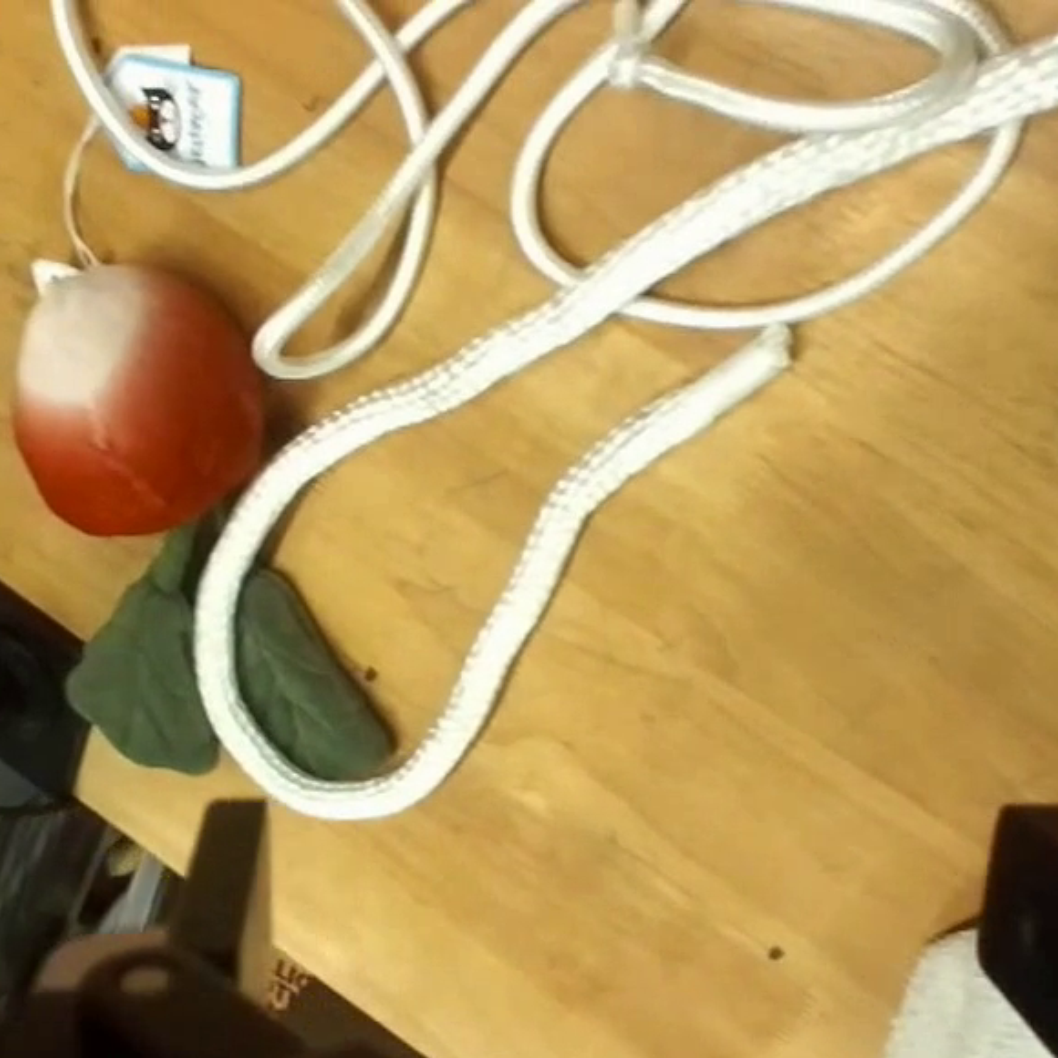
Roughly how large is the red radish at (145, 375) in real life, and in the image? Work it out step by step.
Real size ≈ 7.9 cm
Edges: (115, 536), (165, 269)
Size in the image = √((165 − 115)² + (536 − 269)²) = 272 px
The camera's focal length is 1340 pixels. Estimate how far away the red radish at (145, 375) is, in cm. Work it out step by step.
Distance = focal length × real size / size in the image = 1340 × 7.9 / 272 = 38.9 cm
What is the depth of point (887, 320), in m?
0.333
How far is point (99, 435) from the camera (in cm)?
37.6
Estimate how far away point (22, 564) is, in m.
0.526
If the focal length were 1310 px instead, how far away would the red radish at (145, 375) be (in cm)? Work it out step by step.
Distance = focal length × real size / size in the image = 1310 × 7.9 / 272 = 38.0 cm
